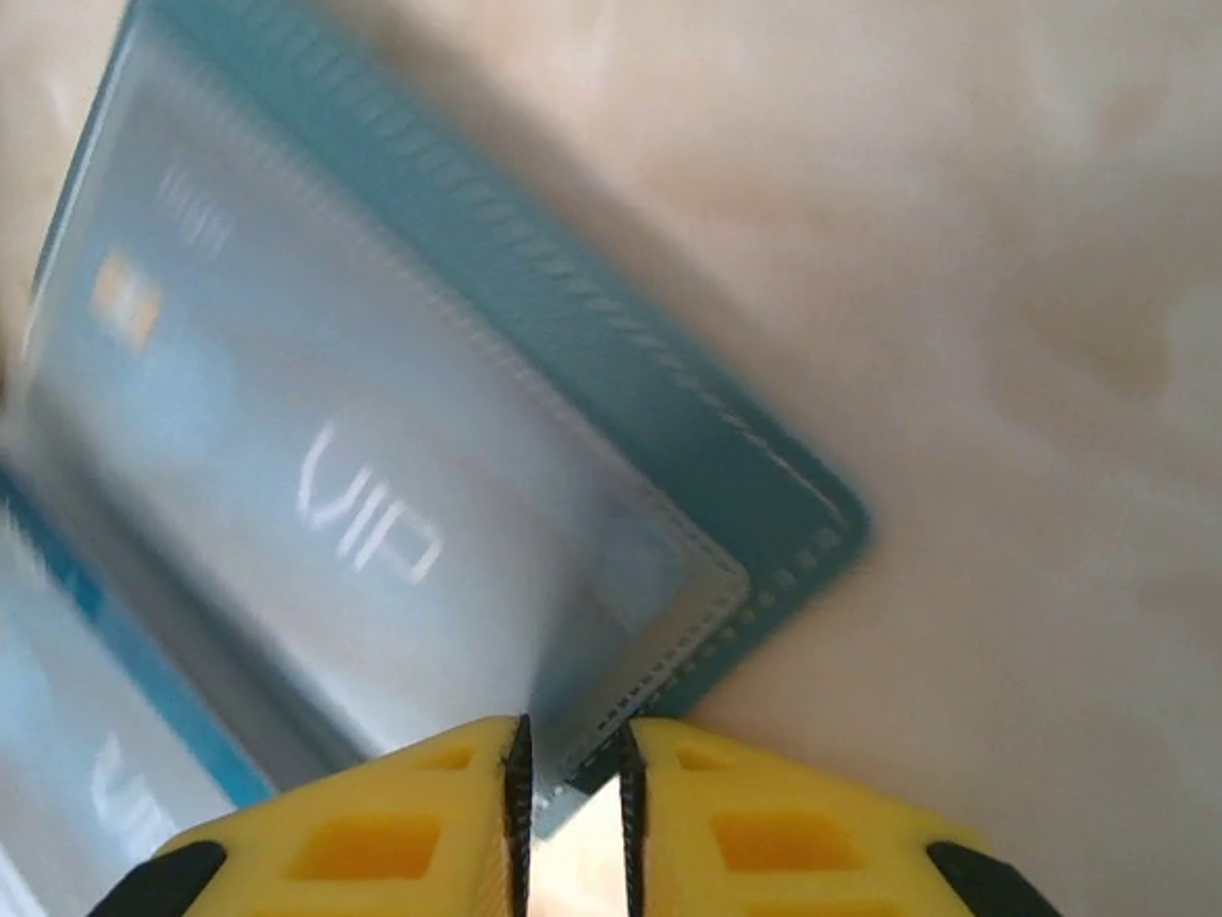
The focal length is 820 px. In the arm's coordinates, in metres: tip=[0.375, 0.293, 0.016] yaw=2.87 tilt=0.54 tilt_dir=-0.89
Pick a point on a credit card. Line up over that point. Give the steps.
Credit card: at (323, 418)
Where the gripper would land: (577, 756)
Error right in the image ≈ -0.031 m
Error up in the image ≈ 0.038 m
Image right, in the arm's axes = (cos(yaw), sin(yaw)) = (cos(2.87), sin(2.87)) = (-0.963, 0.268)
Image up, in the arm's axes = (-sin(yaw), cos(yaw)) = (-0.268, -0.963)
Move = error right · image right + error up · image up = -0.031 · (-0.963, 0.268) + 0.038 · (-0.268, -0.963) = (0.020, -0.045) m
New position = tip + move = (0.375, 0.293) + (0.020, -0.045) = (0.395, 0.248) m
Length of the move = √(0.020² + (-0.045)²) = 0.049 m
Already lined up (within 0.02 m)? 0.049 ≥ 0.02, so no
